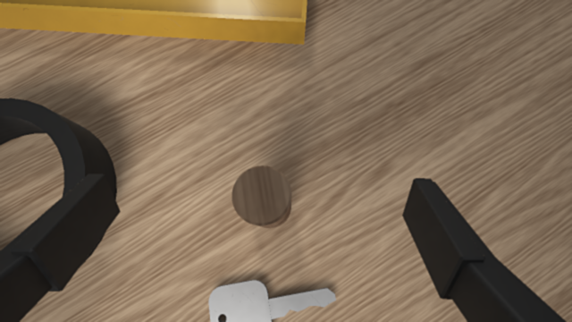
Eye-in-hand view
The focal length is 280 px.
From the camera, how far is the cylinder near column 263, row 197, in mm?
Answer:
I'd estimate 101 mm.
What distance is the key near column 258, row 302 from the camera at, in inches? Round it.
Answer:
About 5 in.
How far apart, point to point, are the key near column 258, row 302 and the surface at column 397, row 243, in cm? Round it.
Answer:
~7 cm
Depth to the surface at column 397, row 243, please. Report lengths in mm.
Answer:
Its depth is about 141 mm.
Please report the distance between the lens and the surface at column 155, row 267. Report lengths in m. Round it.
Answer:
The camera is 0.14 m from the surface at column 155, row 267.
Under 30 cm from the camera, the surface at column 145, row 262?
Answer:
yep
